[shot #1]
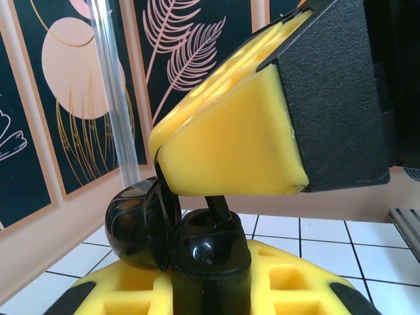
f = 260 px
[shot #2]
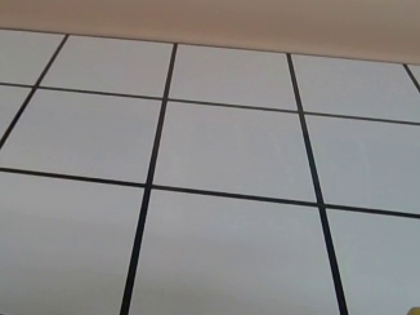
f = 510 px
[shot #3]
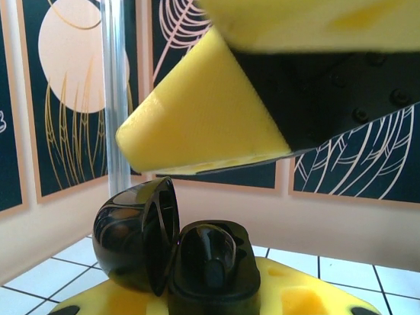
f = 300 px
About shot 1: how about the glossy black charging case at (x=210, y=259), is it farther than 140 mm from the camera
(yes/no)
No
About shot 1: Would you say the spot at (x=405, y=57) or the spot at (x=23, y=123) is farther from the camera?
spot at (x=23, y=123)
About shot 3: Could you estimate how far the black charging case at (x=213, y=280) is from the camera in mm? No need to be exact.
60
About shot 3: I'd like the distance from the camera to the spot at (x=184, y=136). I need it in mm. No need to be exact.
100
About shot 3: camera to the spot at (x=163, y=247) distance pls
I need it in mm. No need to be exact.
69
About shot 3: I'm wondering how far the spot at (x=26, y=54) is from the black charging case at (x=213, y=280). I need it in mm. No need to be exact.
630
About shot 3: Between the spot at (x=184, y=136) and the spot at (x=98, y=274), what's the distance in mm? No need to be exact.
516
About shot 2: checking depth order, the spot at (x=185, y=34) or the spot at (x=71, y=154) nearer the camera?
spot at (x=71, y=154)
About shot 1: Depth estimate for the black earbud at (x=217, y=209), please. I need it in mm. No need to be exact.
80
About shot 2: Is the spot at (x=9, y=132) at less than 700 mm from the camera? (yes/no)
Yes
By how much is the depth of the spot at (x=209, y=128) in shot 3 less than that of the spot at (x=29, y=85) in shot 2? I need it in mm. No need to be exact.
273
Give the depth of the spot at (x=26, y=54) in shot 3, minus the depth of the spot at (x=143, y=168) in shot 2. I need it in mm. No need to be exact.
237
